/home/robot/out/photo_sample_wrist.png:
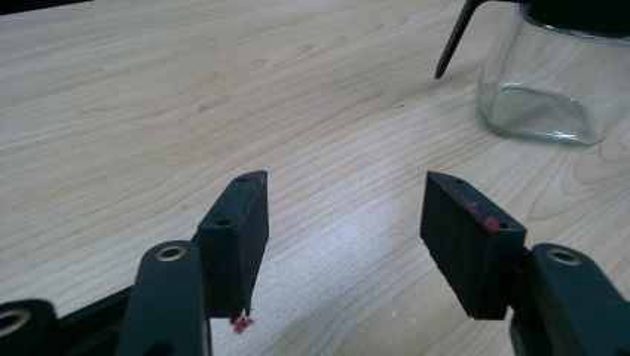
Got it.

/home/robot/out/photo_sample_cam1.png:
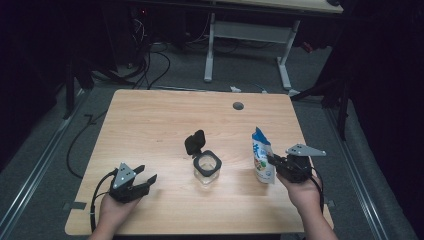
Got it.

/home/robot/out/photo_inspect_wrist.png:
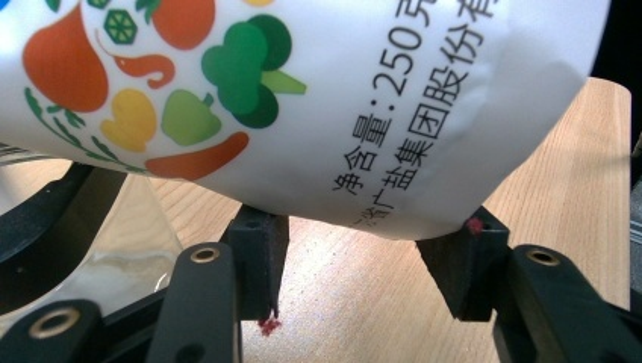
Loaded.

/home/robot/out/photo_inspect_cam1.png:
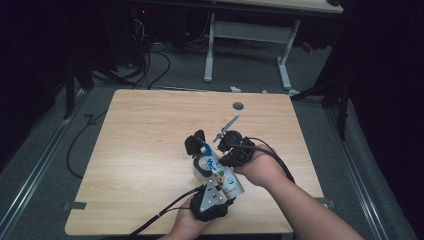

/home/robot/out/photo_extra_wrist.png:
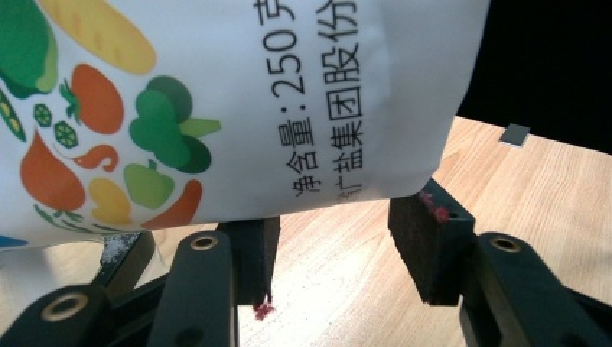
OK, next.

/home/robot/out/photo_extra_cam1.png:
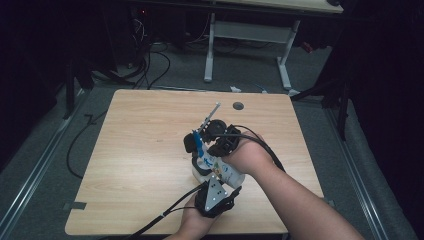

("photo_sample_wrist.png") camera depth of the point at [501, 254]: 7 cm.
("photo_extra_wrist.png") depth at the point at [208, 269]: 6 cm.
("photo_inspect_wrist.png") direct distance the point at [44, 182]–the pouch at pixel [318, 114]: 25 cm.
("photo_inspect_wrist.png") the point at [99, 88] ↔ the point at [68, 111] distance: 1 cm.
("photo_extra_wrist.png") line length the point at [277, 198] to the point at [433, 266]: 4 cm.
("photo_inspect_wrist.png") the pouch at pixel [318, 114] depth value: 6 cm.
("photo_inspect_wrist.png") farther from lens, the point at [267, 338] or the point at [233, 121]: The point at [267, 338].
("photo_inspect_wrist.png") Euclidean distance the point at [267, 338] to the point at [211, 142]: 16 cm.
